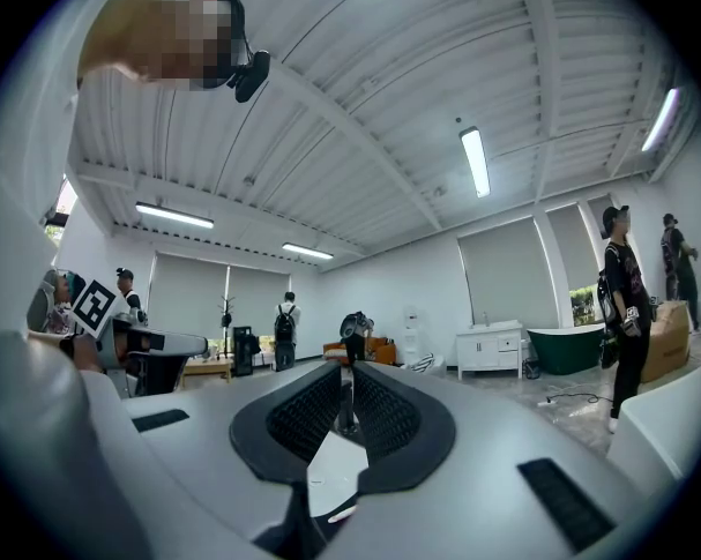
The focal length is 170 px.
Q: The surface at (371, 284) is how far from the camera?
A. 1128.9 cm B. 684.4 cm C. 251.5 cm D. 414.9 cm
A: D. 414.9 cm
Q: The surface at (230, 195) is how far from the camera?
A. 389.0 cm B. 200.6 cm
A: B. 200.6 cm
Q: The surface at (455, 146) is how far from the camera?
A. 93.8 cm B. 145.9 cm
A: B. 145.9 cm
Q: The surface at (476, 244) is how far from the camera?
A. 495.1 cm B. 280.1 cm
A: B. 280.1 cm
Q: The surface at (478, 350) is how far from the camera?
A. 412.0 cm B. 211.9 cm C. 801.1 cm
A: B. 211.9 cm
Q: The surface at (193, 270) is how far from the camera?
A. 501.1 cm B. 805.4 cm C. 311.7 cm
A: C. 311.7 cm
